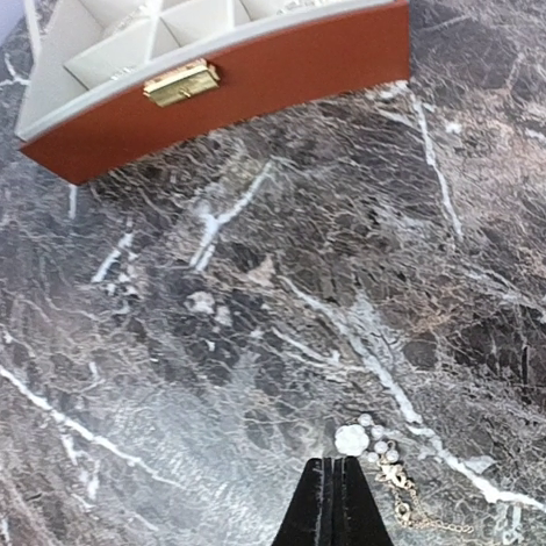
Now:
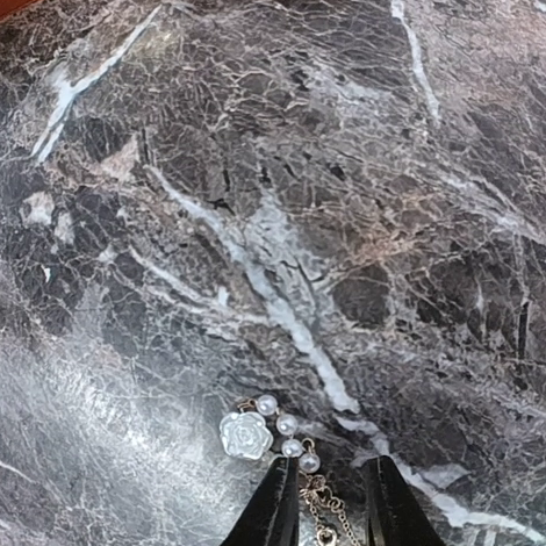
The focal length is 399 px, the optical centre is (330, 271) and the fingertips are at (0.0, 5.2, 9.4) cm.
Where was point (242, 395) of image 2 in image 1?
[349, 416]
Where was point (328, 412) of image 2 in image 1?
[403, 423]
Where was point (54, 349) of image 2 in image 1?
[216, 394]
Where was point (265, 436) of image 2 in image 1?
[364, 439]
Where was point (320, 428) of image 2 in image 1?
[398, 434]
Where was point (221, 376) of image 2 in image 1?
[335, 405]
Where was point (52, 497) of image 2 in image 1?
[203, 500]
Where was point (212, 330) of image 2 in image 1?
[329, 377]
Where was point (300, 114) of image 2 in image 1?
[375, 240]
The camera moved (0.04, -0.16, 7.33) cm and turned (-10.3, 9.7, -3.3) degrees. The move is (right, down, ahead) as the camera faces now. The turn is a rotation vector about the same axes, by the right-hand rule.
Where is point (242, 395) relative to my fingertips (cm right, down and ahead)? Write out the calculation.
Same point in image 1: (349, 416)
Lens distortion: small
Without the rotation = (349, 416) rotated by (10.3, -9.7, 3.3) degrees = (276, 339)
Parallax in y = 339 - 395 = -56 px
Pixels from centre = 339 - 271 = 68 px
Depth = (focal length × move down - pixels from centre × move ahead) / parallax = (399 × (-0.16) - 68 × 7.33) / (-56) = (-63.84 - 498.44) / (-56) = -562.28 / (-56) = 10.0 cm
Right of the camera ≈ -2.3 cm
Down from the camera ≈ 3.3 cm
Offset = (right, down, depth) - fingertips = (-2.3, 3.3, 10.0) - (0.0, 5.2, 9.4) = (-2.3, -1.9, 0.6) cm
Would the fingertips close on that exact spot? maybe
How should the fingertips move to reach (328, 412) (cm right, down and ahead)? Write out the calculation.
Same point in image 1: (403, 423)
Lens distortion: too large to triangulate
Depth ≈ 10.6 cm
Right of the camera ≈ -0.1 cm
Down from the camera ≈ 3.9 cm
Offset = (right, down, depth) - fingertips = (-0.1, 3.9, 10.6) - (0.0, 5.2, 9.4) = (-0.1, -1.3, 1.2) cm
Would the fingertips close on that exact spot? no
